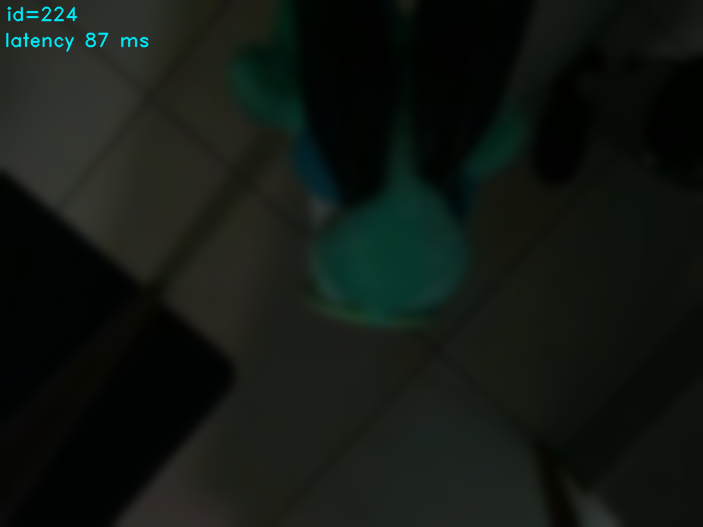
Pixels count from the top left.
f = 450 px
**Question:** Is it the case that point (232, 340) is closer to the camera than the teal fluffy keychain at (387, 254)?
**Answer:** No

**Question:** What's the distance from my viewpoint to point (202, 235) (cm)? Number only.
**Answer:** 66.8

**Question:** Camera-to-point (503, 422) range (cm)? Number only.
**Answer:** 66.9

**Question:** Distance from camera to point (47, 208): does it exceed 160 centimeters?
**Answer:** No

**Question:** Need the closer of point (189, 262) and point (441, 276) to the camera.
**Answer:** point (441, 276)

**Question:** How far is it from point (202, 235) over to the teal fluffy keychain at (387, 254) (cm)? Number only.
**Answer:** 61.7

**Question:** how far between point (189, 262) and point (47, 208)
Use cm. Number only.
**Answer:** 22.6

